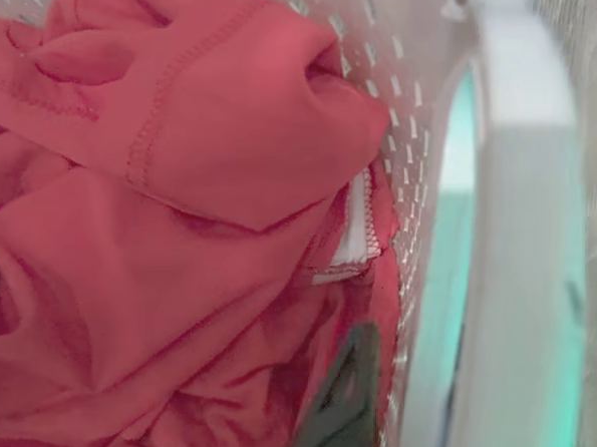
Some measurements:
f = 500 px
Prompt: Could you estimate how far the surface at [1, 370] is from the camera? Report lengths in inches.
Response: 6.6 in.

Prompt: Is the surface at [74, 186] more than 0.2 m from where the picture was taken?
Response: No.

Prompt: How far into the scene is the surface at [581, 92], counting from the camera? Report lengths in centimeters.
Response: 23.7 cm.

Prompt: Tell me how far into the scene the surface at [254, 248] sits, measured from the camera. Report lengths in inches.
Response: 6.0 in.

